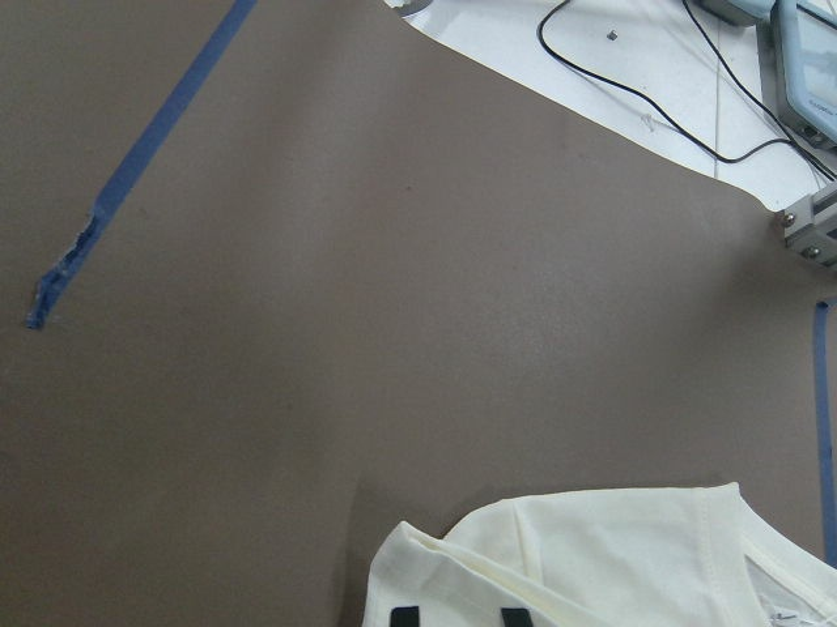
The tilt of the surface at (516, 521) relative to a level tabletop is 3°.
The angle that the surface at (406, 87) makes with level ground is 0°.
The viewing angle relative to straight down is 31°.
